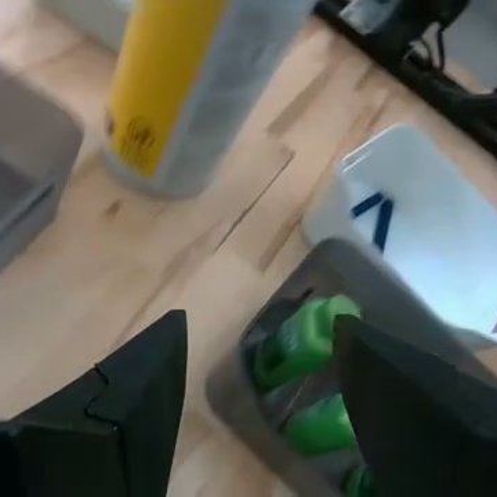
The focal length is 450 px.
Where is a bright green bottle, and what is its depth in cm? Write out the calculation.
Pixel: (294, 352)
Opposite edges: (285, 322), (324, 364)
Apparent span = √((324 − 285)² + (364 − 322)²) = 57 px
Physical span ≈ 3.7 cm
Distance from the camera = focal length × physical span ÷ apparent span = 450 × 3.7 ÷ 57 = 29.2 cm
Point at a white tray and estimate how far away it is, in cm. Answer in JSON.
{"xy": [467, 264], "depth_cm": 44.8}
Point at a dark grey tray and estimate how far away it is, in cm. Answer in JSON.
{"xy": [334, 271], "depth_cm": 34.0}
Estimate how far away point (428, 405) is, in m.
0.066
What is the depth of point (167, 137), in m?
0.321
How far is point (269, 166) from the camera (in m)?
0.449
